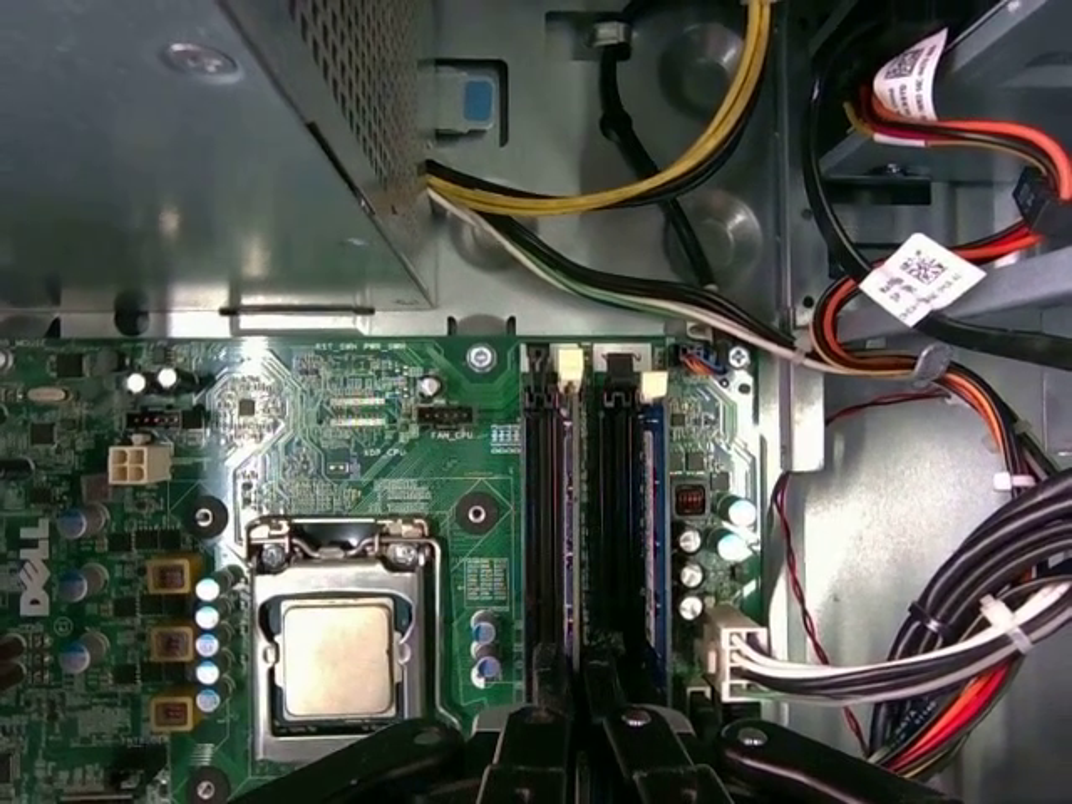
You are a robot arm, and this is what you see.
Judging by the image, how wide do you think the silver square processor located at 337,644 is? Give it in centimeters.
3.0 cm
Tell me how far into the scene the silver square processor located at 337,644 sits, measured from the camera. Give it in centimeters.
17.8 cm
